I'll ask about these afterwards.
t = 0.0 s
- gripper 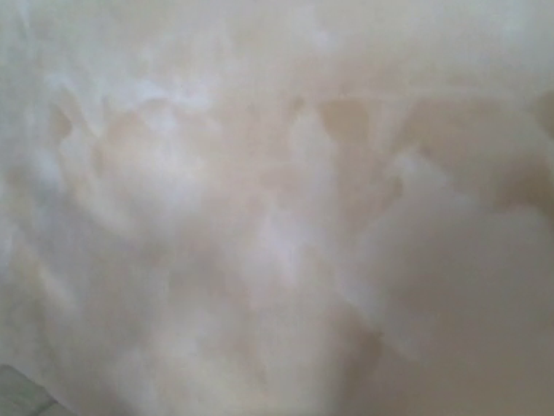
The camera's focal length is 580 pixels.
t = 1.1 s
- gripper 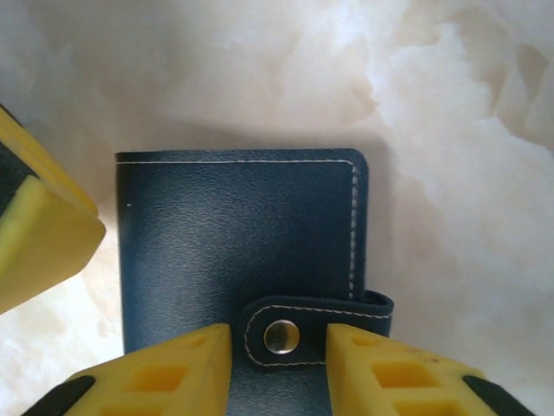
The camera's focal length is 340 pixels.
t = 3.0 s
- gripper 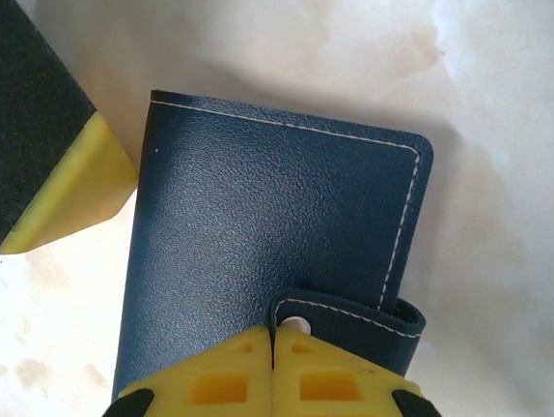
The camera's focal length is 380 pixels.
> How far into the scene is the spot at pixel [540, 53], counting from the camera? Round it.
Approx. 9 cm
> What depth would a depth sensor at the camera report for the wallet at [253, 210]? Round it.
Approx. 10 cm
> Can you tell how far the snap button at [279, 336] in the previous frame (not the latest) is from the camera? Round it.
Approx. 9 cm
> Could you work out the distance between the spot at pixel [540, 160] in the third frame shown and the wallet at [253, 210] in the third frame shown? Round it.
Approx. 7 cm
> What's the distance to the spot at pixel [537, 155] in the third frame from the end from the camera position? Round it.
Approx. 8 cm
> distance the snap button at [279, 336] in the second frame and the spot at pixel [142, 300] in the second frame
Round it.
Approx. 4 cm
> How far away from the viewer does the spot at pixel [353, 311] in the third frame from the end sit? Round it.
Approx. 10 cm
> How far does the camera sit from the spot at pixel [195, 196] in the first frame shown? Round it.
Approx. 12 cm
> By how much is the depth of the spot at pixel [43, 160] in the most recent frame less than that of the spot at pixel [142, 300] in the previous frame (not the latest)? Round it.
3 cm
